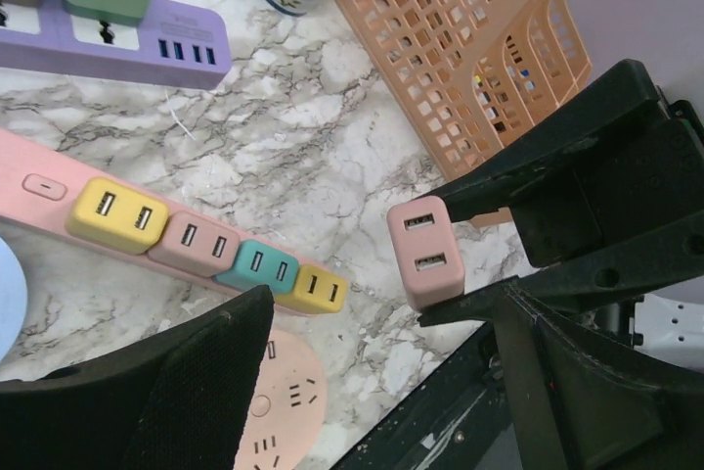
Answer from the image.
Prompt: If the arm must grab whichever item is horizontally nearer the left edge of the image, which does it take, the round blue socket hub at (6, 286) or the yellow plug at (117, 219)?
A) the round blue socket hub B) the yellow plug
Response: A) the round blue socket hub

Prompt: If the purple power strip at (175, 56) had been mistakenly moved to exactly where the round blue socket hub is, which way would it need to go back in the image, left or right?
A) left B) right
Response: B) right

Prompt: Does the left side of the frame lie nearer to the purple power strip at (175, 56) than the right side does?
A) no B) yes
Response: B) yes

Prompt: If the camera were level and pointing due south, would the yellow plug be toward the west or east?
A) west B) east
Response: B) east

